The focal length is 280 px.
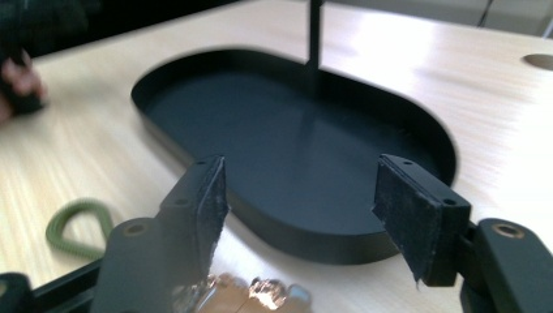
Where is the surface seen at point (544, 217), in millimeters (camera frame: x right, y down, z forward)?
(163, 37, 171)

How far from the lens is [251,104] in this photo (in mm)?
285

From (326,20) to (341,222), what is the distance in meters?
0.43

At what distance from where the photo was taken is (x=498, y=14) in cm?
109.3

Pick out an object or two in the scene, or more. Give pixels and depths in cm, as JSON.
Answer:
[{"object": "charm", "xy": [252, 294], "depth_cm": 13.9}]

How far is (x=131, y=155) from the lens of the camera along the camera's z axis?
0.770 ft

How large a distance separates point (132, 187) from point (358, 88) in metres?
0.20

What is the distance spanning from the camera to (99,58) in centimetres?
41.2

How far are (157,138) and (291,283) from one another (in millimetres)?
170

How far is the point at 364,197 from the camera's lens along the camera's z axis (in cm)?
18.3

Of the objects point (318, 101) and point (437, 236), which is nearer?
point (437, 236)

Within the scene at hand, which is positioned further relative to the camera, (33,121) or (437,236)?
(33,121)

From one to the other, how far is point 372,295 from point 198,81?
0.938 feet

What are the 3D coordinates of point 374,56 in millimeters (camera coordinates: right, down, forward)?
(128, -128, 365)

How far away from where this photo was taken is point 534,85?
0.29 meters

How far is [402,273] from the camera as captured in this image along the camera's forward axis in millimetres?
149

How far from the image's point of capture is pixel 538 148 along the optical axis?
0.714ft

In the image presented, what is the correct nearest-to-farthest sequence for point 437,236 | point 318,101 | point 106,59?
point 437,236 < point 318,101 < point 106,59
